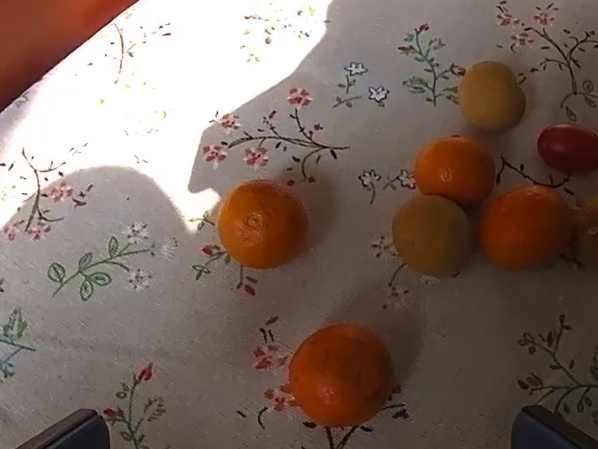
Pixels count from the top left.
Query: Before I do anything, I need to know how wide the orange near 342,378 is. Answer in meters. Roughly is fine.
Result: 0.03
